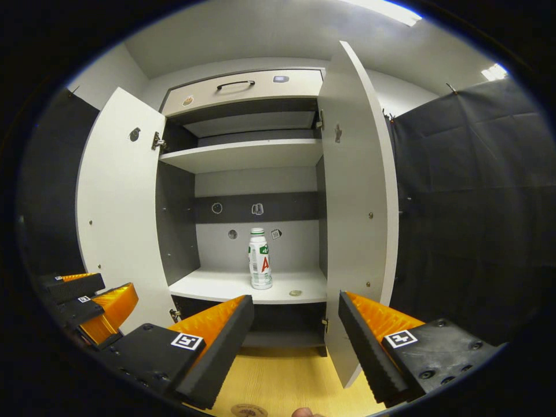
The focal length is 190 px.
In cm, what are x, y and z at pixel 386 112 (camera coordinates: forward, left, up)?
(114.5, -87.0, 91.1)

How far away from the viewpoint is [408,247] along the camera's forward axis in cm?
91.6

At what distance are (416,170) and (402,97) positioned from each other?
4.119 feet

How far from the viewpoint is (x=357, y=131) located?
22.5 cm

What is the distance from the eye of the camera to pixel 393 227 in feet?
0.547

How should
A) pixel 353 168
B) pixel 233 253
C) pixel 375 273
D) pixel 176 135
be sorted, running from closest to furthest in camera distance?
pixel 375 273 → pixel 353 168 → pixel 176 135 → pixel 233 253

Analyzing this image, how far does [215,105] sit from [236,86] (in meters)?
0.096

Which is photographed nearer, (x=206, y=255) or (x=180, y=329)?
(x=180, y=329)

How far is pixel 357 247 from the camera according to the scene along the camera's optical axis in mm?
249

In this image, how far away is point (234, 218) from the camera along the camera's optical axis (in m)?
0.738

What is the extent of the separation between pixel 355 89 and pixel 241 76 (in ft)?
1.439

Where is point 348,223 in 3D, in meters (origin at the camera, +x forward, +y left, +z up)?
(0.289, -0.116, -0.027)

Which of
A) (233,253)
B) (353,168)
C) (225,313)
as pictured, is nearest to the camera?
(225,313)

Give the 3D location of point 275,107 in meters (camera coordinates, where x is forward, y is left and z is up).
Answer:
(0.500, 0.014, 0.356)

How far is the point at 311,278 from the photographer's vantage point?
0.601 m

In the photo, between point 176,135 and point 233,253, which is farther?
point 233,253

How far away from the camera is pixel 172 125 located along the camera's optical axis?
1.681 ft

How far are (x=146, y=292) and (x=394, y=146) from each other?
1.538 metres

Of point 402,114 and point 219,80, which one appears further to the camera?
point 402,114

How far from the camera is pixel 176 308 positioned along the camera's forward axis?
1.502 feet

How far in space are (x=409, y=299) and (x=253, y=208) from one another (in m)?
1.132

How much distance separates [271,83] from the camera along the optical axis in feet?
1.427

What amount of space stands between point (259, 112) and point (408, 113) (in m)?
1.063
